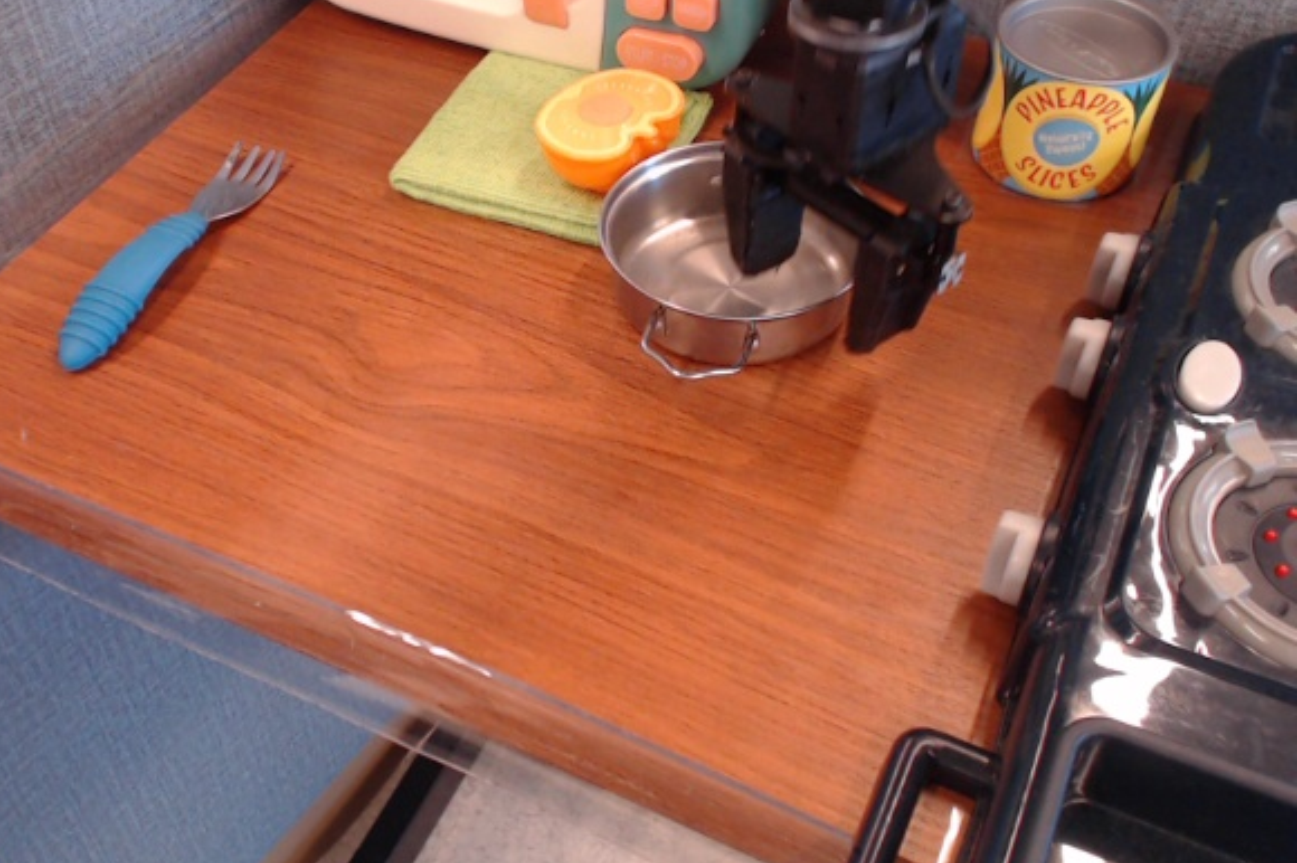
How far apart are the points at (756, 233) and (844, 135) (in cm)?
7.1
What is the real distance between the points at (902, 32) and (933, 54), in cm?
2.8
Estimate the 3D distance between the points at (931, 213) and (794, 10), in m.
0.072
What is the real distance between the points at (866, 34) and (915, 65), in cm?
2.9
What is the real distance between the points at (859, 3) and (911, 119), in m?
0.050
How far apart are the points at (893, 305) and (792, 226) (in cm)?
7.2
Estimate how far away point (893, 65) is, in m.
0.400
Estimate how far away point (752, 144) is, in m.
0.453
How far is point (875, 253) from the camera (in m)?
0.416
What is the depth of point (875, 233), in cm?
42.1
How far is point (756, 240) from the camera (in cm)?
47.7
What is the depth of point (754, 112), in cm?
46.0
